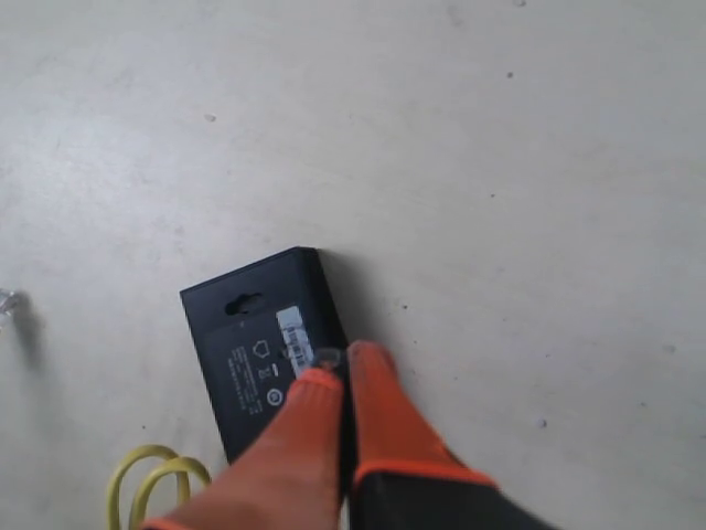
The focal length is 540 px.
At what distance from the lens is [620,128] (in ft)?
0.63

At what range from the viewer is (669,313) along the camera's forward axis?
186 mm

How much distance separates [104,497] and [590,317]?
0.22 m

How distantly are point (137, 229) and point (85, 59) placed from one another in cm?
8.7

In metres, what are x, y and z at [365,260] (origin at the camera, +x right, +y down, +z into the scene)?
(0.006, 0.007, 0.217)

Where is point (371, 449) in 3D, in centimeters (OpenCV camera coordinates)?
(0.3, 2.9, 7.7)

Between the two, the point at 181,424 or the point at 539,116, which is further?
the point at 181,424

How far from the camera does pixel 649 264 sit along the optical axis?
188 millimetres

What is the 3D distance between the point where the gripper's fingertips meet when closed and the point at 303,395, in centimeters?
3.0

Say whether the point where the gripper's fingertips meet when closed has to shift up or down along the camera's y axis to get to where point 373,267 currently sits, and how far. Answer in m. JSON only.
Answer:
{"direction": "up", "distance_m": 0.022}

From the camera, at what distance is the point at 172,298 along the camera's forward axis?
240 millimetres

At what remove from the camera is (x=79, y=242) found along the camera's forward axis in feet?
0.84

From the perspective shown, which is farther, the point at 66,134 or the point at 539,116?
the point at 66,134

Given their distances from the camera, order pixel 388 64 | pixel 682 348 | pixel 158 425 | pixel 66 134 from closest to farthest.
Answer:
1. pixel 682 348
2. pixel 388 64
3. pixel 158 425
4. pixel 66 134

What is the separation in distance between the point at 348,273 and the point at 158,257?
0.09 m

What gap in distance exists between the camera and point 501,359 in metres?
0.20

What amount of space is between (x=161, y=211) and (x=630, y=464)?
0.686ft

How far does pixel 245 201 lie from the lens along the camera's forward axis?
23.3 centimetres

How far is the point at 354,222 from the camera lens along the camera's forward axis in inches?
8.62

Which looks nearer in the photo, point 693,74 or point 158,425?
point 693,74

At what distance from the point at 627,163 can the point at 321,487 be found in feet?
0.56

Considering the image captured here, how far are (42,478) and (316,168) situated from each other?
194 mm

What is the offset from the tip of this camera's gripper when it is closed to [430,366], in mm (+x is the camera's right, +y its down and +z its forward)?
(31, 15, 88)

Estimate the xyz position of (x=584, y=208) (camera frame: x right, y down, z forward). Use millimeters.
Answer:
(83, -12, 195)

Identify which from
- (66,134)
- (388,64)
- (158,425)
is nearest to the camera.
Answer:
(388,64)

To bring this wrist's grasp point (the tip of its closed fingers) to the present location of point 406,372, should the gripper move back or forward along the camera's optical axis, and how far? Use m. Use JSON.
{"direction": "forward", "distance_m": 0.090}

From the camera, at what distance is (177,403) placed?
23.7 centimetres
